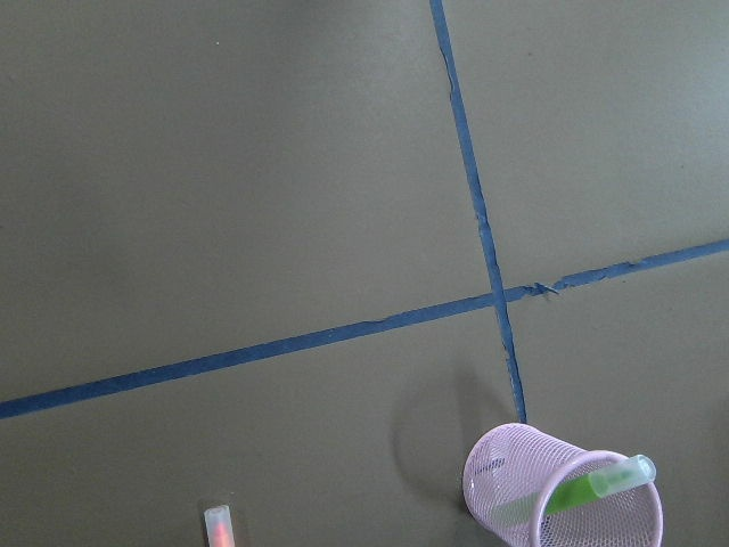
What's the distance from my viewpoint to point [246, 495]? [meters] Approximately 0.352 m
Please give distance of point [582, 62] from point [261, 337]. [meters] Approximately 0.344 m
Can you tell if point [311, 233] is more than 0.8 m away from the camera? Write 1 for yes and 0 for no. 0
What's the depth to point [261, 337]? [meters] Approximately 0.360 m
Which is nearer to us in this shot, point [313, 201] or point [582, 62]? Point [313, 201]
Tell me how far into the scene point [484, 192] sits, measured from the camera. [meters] Approximately 0.410 m
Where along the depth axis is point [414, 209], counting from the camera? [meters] Approximately 0.394 m
